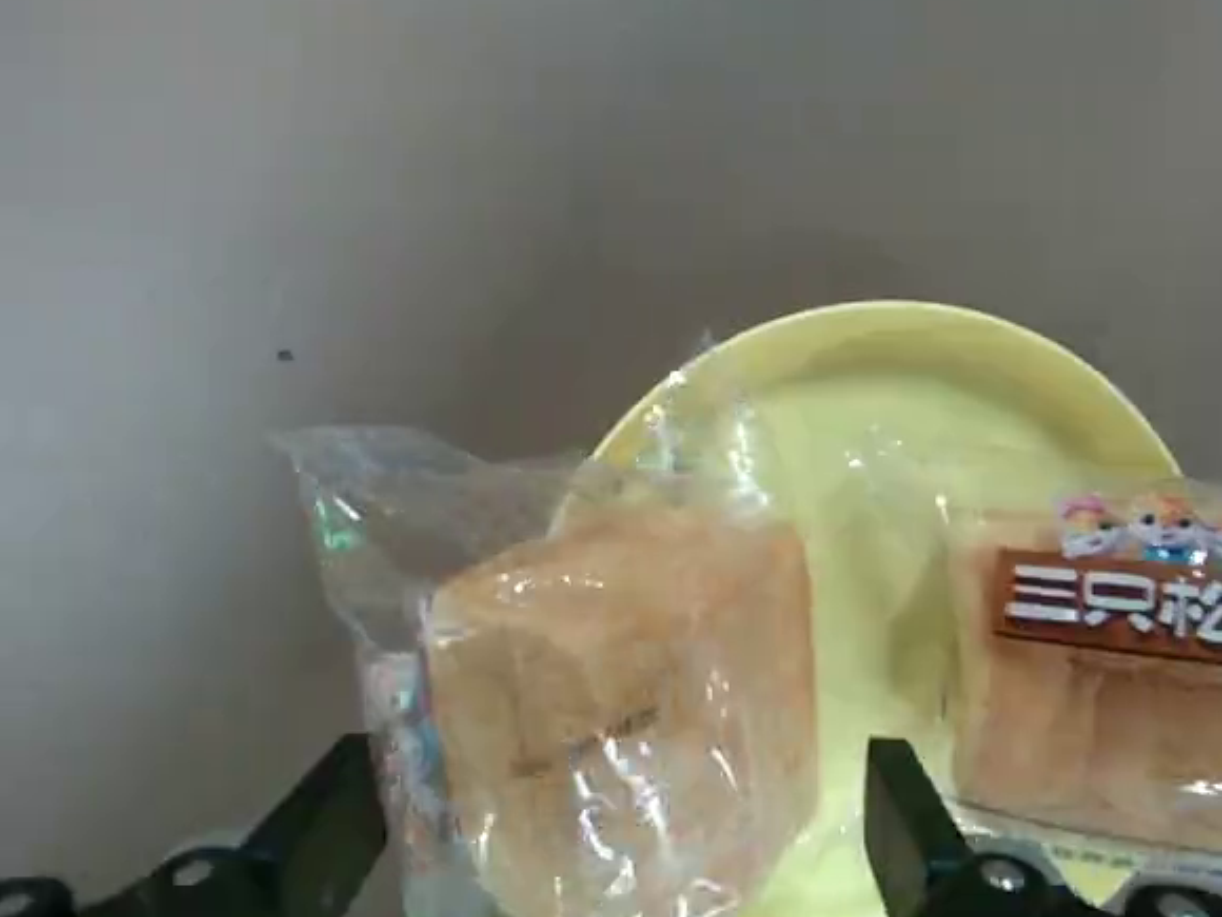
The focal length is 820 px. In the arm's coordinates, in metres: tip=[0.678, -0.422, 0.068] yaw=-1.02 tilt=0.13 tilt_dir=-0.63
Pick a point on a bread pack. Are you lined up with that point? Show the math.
Bread pack: at (620, 662)
Going straight down, the gripper lands at: (630, 748)
Error right in the image ~ -0.002 m
Error up in the image ~ 0.021 m
Image right, in the arm's axes = (cos(yaw), sin(yaw)) = (cos(-1.02), sin(-1.02)) = (0.523, -0.852)
Image up, in the arm's axes = (-sin(yaw), cos(yaw)) = (0.852, 0.523)
Move = error right * image right + error up * image up = -0.002 * (0.523, -0.852) + 0.021 * (0.852, 0.523) = (0.017, 0.013) m
Goal = tip + move = (0.678, -0.422) + (0.017, 0.013) = (0.695, -0.409) m
Distance to move = sqrt(0.017**2 + 0.013**2) = 0.021 m
Lined up (within 0.02 m)? 0.021 >= 0.02, so no
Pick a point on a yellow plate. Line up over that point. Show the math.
Yellow plate: at (845, 376)
Going straight down, the gripper lands at: (630, 748)
Error right in the image ~ 0.059 m
Error up in the image ~ 0.074 m
Image right, in the arm's axes = (cos(yaw), sin(yaw)) = (cos(-1.02), sin(-1.02)) = (0.523, -0.852)
Image up, in the arm's axes = (-sin(yaw), cos(yaw)) = (0.852, 0.523)
Move = error right * image right + error up * image up = 0.059 * (0.523, -0.852) + 0.074 * (0.852, 0.523) = (0.094, -0.012) m
Goal = tip + move = (0.678, -0.422) + (0.094, -0.012) = (0.772, -0.434) m
Distance to move = sqrt(0.094**2 + (-0.012)**2) = 0.095 m
Lined up already (within 0.02 m)? 0.095 >= 0.02, so no
